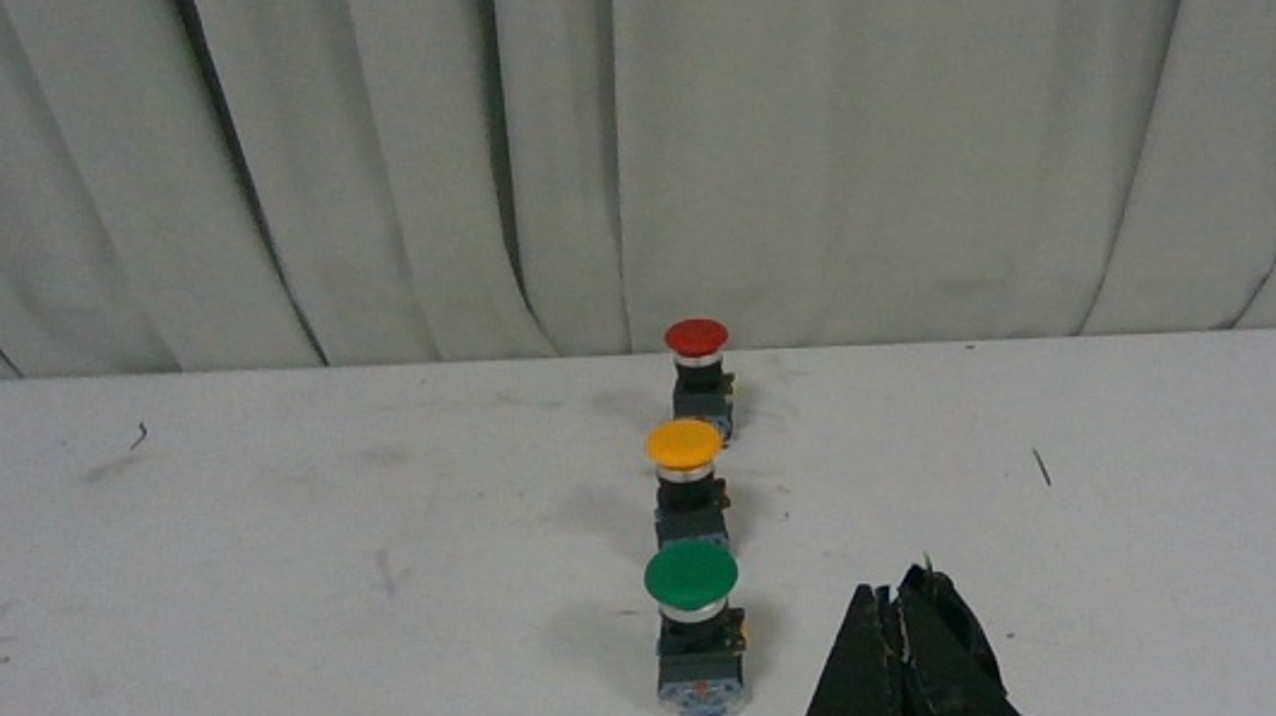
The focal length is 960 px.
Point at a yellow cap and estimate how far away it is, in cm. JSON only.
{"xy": [686, 443], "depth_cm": 47.2}
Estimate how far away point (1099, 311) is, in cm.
69.4
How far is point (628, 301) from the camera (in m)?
0.680
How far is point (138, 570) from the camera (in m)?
0.519
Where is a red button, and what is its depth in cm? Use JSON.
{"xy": [690, 339], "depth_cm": 57.4}
